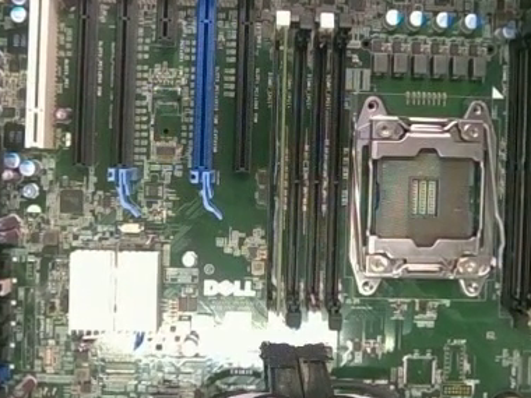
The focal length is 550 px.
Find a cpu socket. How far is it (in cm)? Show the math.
Pixel: (426, 221)
Endpoints: (425, 278), (427, 117)
Span in the image = sqrt((427 - 425)^2 + (278 - 117)^2) = 161 px
True span: about 8.5 cm
Distance from the camera = focal length * true span / span in the image = 550 * 8.5 / 161 = 29.0 cm
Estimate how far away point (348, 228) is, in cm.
29.3
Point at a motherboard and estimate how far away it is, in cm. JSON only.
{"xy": [287, 129], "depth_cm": 29.2}
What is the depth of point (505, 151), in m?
0.298
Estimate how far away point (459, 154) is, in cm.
28.8
